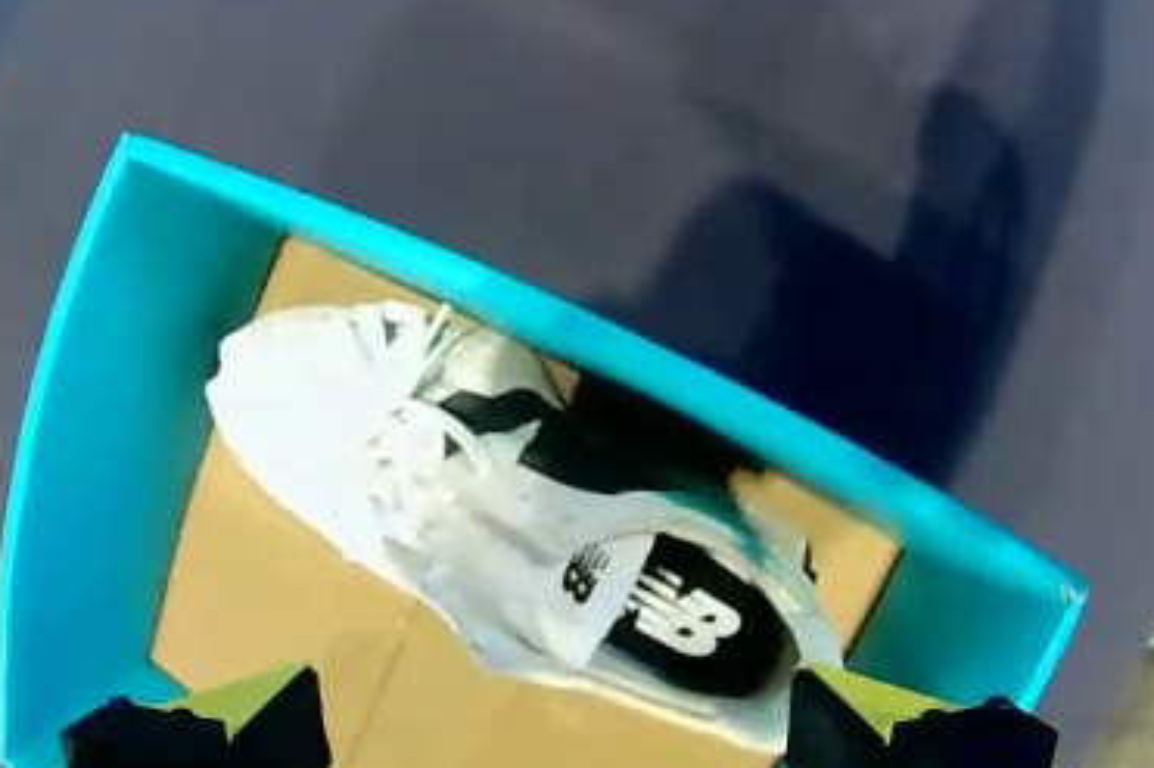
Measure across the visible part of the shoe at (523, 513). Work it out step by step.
Physical size: about 8.3 cm
Edges: (448, 621), (580, 432)
Size in pixels = sqrt((580 - 448)^2 + (621 - 432)^2) = 231 px
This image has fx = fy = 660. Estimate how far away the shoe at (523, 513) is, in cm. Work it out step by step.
Distance = focal length * physical size / size in pixels = 660 * 8.3 / 231 = 23.7 cm
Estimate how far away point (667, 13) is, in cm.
29.9
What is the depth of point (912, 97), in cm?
29.0
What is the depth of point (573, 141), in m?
0.307
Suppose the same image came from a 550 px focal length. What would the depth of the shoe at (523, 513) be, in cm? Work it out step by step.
Distance = focal length * physical size / size in pixels = 550 * 8.3 / 231 = 19.8 cm
